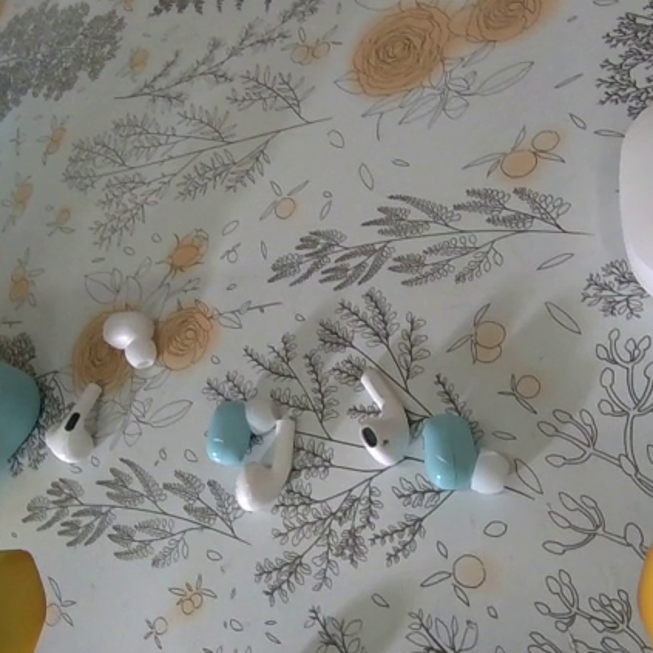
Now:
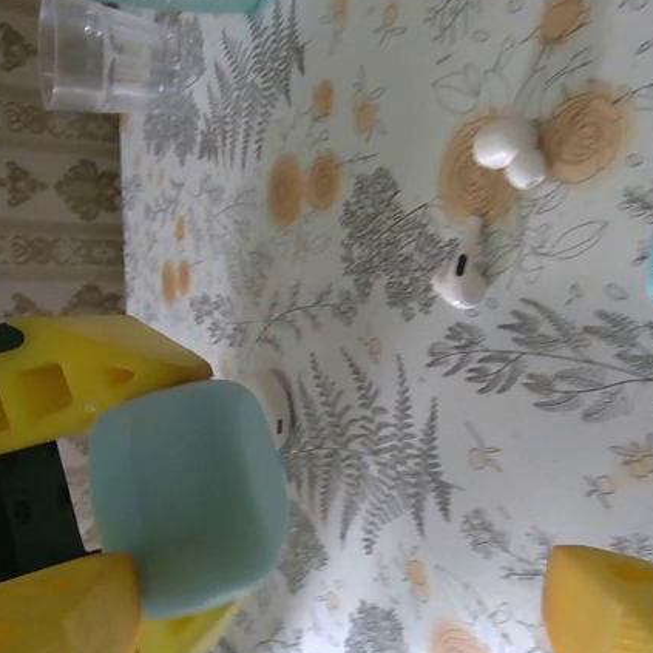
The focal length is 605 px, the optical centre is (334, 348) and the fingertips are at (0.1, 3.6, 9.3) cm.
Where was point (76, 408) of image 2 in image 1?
out of view
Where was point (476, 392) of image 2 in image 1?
[65, 545]
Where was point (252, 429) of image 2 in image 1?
out of view
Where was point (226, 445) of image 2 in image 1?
out of view
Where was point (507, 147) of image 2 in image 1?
[129, 332]
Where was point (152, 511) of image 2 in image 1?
out of view
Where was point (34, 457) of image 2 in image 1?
out of view
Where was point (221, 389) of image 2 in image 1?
out of view
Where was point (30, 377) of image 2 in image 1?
out of view
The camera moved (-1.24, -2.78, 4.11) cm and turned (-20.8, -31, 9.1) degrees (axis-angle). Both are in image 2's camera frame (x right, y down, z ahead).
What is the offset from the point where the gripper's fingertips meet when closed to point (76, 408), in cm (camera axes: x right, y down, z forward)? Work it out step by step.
Same point in image 1: out of view, so can't triangulate
Depth by eye ~ 12.0 cm
Right of the camera = (x - centre x) * depth / focal length = (76 - 334) * 12.0 / 605 = -5.1 cm
Down from the camera = (y - centre y) * depth / focal length = (408 - 348) * 12.0 / 605 = 1.2 cm
From the fingertips = (right, down, depth) - fingertips = (-5.1, 1.2, 12.0) - (0.1, 3.6, 9.3) = (-5.2, -2.4, 2.7) cm
If I closed now, would that point be between the fingertips? no
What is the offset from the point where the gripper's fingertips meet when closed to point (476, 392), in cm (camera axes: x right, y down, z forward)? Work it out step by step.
Same point in image 1: (65, 545)
Lens distortion: small
With the camera's turn undone = (65, 545) rotated by (20.8, 31, -9.1) degrees = (428, 319)
Disparity in y = 319 - 392 = -73 px
Pixels from centre = 319 - 348 = -29 px
Depth = (focal length * move down - pixels from centre * move ahead) / disparity = (605 * (-2.78) - (-29) * 4.11) / (-73) = (-1681.9 - (-119.19)) / (-73) = -1562.71 / (-73) = 21.4 cm
Right of the camera = (x - centre x) * depth / focal length = (476 - 334) * 21.4 / 605 = 5.0 cm
Down from the camera = (y - centre y) * depth / focal length = (392 - 348) * 21.4 / 605 = 1.6 cm
From the fingertips = (right, down, depth) - fingertips = (5.0, 1.6, 21.4) - (0.1, 3.6, 9.3) = (4.9, -2.0, 12.1) cm
If I closed now, would that point be between the fingertips? no
